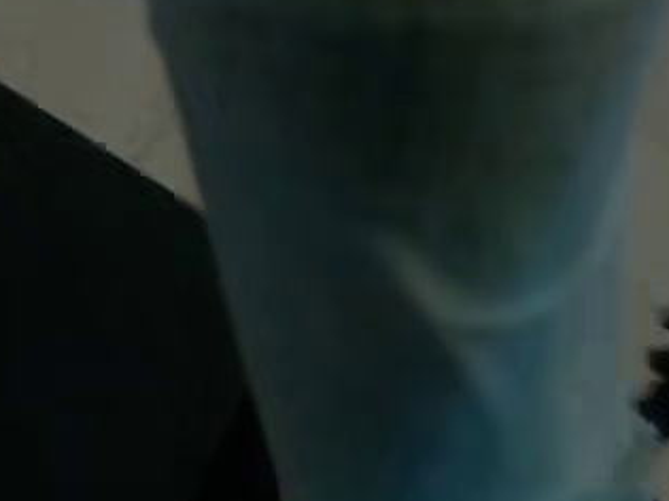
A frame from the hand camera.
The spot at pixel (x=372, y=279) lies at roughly 14.3 cm from the camera.
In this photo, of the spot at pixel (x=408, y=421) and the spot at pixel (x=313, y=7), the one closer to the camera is the spot at pixel (x=408, y=421).
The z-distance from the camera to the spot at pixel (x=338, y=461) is 11.1 cm.
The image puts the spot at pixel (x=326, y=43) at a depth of 14.2 cm.
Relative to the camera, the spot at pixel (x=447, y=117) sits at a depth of 14.5 cm.
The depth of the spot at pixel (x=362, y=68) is 14.3 cm.
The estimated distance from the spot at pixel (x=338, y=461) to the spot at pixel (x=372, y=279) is 3.9 cm.
